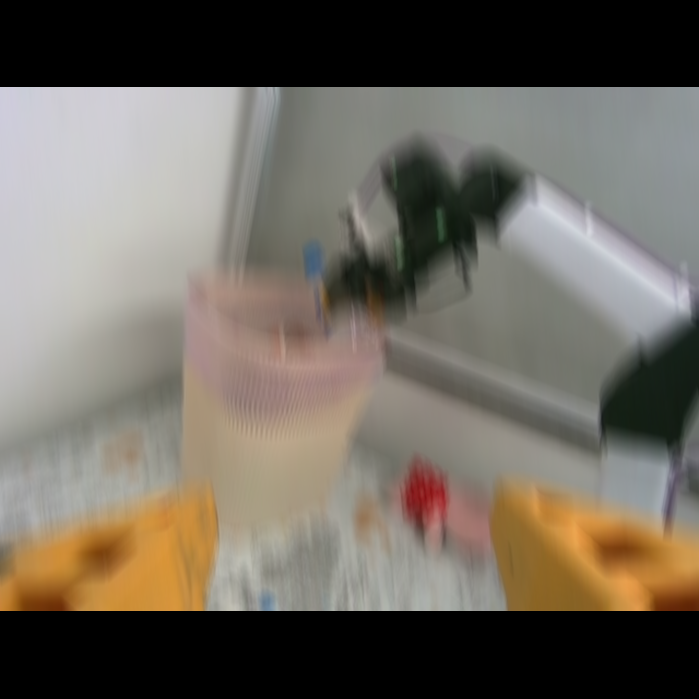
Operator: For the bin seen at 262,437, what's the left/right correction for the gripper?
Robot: Left: 103 mm
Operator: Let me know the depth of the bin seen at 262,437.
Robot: About 507 mm
